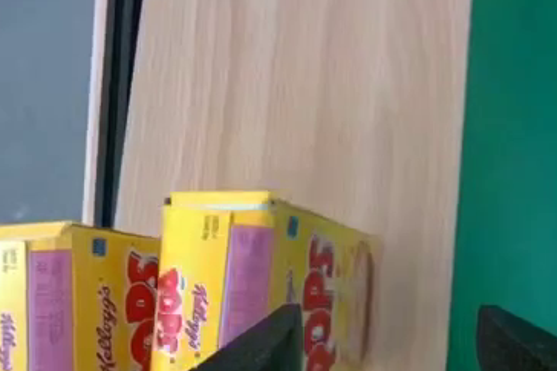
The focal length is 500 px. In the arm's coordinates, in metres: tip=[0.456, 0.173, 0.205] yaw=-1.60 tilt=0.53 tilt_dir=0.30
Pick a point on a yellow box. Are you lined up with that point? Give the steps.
Yellow box: pixel (60, 275)
Where the gripper would land: (421, 318)
Offset right in the picture ≈ -0.108 m
Offset up in the picture ≈ 0.015 m
Picture right, in the arm's axes = (cos(yaw), sin(yaw)) = (cos(-1.60), sin(-1.60)) = (-0.029, -1.000)
Picture up, in the arm's axes = (-sin(yaw), cos(yaw)) = (1.000, -0.029)
Move = offset right × picture right + offset up × picture up = -0.108 × (-0.029, -1.000) + 0.015 × (1.000, -0.029) = (0.018, 0.108) m
Goal = tip + move = (0.456, 0.173) + (0.018, 0.108) = (0.474, 0.281) m
Length of the move = √(0.018² + 0.108²) = 0.109 m
Lined up (within 0.02 m)? 0.109 ≥ 0.02, so no
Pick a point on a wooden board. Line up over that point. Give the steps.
Wooden board: pixel (299, 94)
Where the gripper would land: (421, 318)
Offset right in the picture ≈ -0.065 m
Offset up in the picture ≈ 0.125 m
Picture right, in the arm's axes = (cos(yaw), sin(yaw)) = (cos(-1.60), sin(-1.60)) = (-0.029, -1.000)
Picture up, in the arm's axes = (-sin(yaw), cos(yaw)) = (1.000, -0.029)
Move = offset right × picture right + offset up × picture up = -0.065 × (-0.029, -1.000) + 0.125 × (1.000, -0.029) = (0.127, 0.061) m
Goal = tip + move = (0.456, 0.173) + (0.127, 0.061) = (0.583, 0.234) m
Length of the move = √(0.127² + 0.061²) = 0.141 m
Lined up to begin with (within 0.02 m)? 0.141 ≥ 0.02, so no
